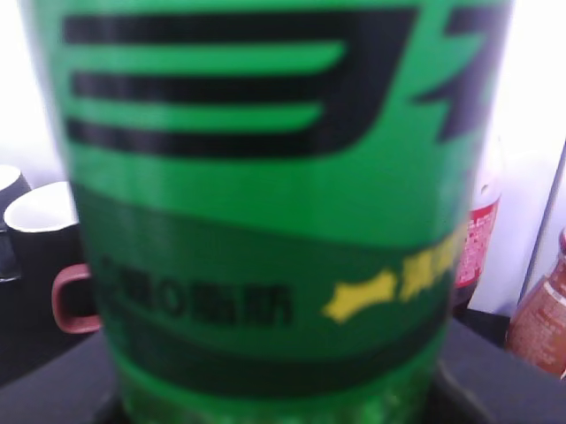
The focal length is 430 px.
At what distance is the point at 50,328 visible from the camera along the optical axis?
0.42 m

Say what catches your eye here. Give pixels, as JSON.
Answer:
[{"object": "red-labelled bottle", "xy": [478, 239]}]

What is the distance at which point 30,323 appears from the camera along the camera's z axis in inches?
16.79
